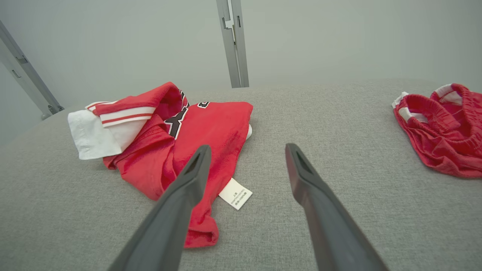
Q1. where is the white care label relative to the camera? answer as x, y, z in cm, using x forward, y right, z down.
A1. 21.0, -0.6, 6.7

